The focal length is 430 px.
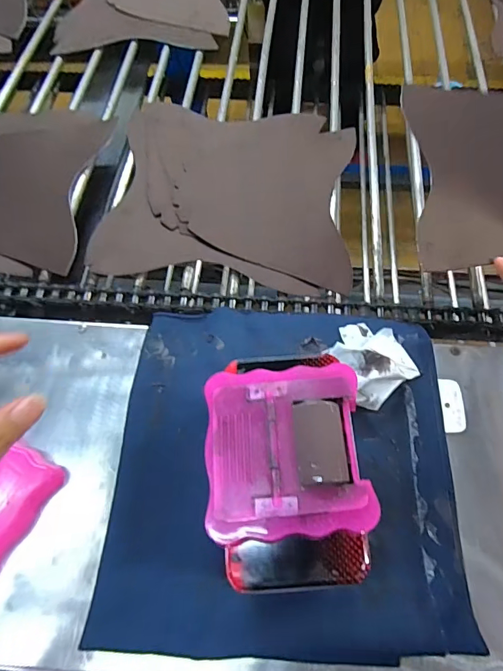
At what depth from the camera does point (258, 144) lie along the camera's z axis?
589 millimetres

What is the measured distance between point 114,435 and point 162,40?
66.1 centimetres

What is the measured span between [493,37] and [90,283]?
75.0 cm

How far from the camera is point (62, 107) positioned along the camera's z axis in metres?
0.672

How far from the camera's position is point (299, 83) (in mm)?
647

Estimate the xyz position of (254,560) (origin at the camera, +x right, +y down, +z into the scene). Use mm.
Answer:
(3, 148, 293)

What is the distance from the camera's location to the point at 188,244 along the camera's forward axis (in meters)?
0.528

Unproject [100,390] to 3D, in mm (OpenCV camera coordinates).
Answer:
(-150, 55, 445)

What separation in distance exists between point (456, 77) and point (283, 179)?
35.9 centimetres

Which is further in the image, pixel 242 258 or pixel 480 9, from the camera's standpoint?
pixel 480 9

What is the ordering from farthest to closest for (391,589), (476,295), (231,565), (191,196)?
(191,196) → (476,295) → (391,589) → (231,565)

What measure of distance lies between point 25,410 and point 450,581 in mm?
347

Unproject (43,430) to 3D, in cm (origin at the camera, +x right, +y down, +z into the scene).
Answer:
(-20.2, 9.2, 44.0)

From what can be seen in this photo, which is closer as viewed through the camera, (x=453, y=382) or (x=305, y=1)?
(x=453, y=382)

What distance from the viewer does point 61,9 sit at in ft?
2.460

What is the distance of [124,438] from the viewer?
0.416m

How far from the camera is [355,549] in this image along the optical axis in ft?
0.944

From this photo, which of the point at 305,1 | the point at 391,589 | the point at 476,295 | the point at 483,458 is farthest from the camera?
the point at 305,1

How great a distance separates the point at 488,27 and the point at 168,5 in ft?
1.843

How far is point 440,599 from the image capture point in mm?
346

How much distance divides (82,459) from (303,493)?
25.0 cm

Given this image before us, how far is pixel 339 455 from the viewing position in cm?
28.3

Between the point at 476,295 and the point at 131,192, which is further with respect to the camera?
the point at 131,192
